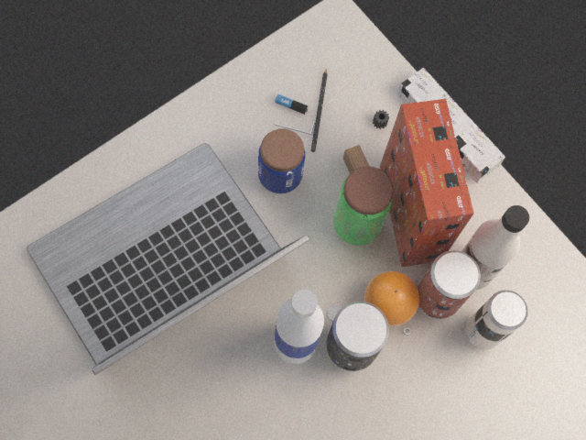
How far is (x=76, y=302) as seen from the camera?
4.189 ft

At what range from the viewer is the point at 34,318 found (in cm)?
127.9

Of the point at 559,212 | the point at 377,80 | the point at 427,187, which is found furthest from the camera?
the point at 559,212

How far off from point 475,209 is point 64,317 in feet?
2.027

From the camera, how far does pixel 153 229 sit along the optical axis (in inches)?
51.88

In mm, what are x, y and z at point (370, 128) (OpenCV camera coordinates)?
(119, -140, 1400)

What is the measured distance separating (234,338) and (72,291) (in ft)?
0.777

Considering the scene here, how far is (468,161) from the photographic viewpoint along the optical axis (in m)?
1.357

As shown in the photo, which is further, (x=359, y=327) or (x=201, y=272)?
(x=201, y=272)

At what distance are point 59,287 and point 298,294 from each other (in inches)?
15.59

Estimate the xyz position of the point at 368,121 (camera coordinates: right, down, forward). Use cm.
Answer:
(11.6, -15.1, 140.4)

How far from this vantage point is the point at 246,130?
4.559ft

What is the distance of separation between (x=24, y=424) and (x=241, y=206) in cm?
42.4

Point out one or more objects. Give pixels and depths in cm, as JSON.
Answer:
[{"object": "block", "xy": [354, 159], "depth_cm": 134.8}]

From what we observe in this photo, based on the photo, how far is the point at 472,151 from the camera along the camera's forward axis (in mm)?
1355

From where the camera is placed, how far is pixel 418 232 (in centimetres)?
118.9

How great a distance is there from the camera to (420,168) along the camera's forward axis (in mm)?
1157

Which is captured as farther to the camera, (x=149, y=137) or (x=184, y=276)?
(x=149, y=137)
